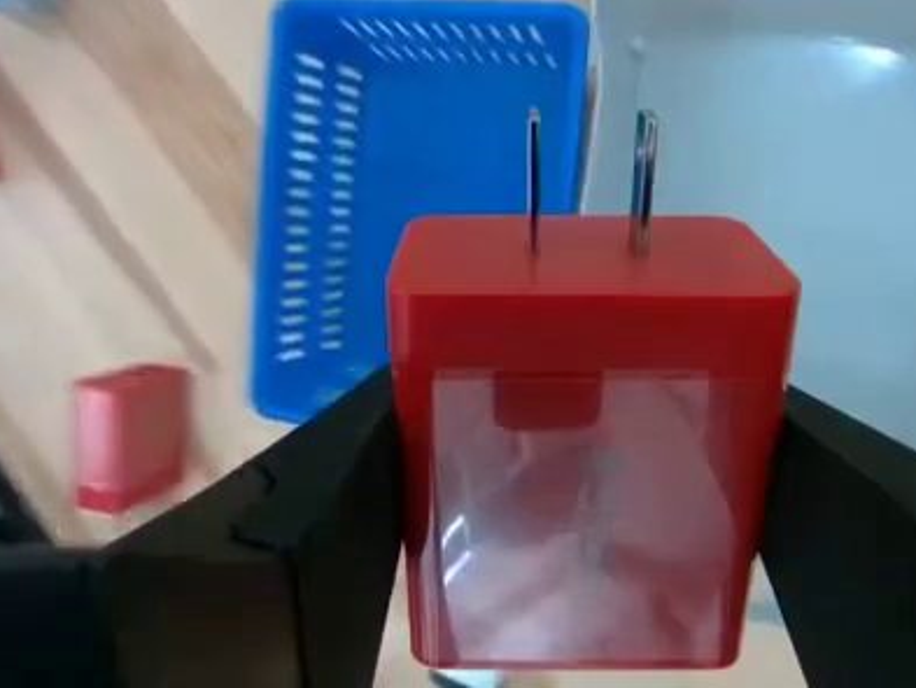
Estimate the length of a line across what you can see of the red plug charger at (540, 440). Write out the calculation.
Real span ≈ 4.3 cm
Endpoints: (404, 440), (774, 440)
Span in pixels = 774 − 404 = 370 px
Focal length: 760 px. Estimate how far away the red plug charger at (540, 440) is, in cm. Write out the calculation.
Distance from the camera = focal length × real span / span in pixels = 760 × 4.3 / 370 = 8.8 cm
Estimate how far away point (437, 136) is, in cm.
31.1
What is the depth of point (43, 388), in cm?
38.3
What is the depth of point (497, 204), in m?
0.31
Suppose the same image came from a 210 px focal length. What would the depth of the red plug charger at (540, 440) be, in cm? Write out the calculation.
Distance from the camera = focal length × real span / span in pixels = 210 × 4.3 / 370 = 2.4 cm
